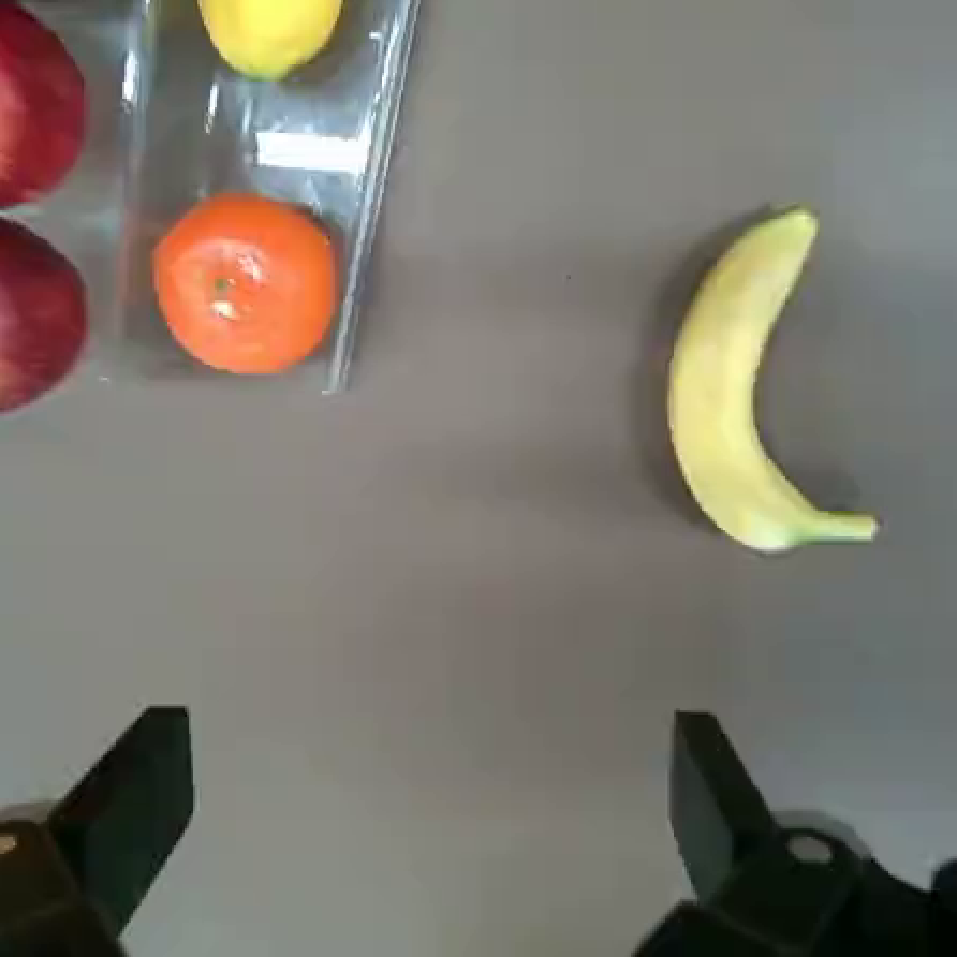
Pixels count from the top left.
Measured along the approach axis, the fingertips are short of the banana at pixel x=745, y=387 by 25.3 centimeters.
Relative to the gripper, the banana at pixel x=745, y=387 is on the right.
